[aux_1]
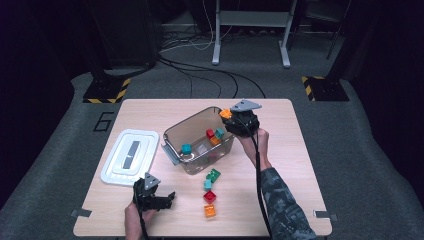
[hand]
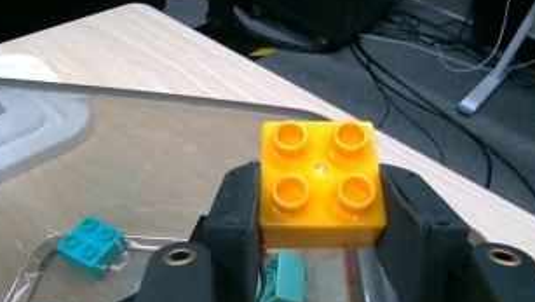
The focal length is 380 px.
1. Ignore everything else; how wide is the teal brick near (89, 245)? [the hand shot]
Roughly 36 millimeters.
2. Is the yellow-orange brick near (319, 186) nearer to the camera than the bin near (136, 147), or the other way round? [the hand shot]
The yellow-orange brick sits closer.
